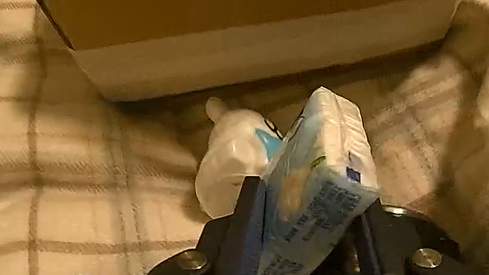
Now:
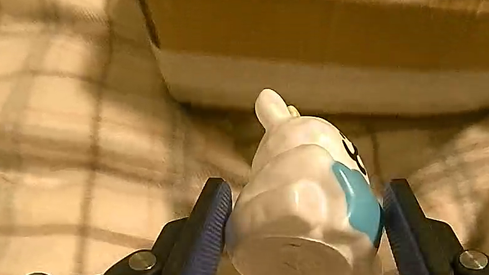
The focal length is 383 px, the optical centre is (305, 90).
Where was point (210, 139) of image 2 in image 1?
[148, 134]
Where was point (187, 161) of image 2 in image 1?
[128, 159]
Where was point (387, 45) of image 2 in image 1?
out of view
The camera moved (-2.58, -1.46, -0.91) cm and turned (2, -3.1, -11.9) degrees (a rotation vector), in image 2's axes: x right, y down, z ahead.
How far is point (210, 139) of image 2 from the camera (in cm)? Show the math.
Match in image 1: (148, 134)
Lens distortion: too large to triangulate
Estimated depth ≈ 21.0 cm
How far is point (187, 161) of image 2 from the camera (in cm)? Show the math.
Match in image 1: (128, 159)
Lens distortion: too large to triangulate
Estimated depth ≈ 19.6 cm
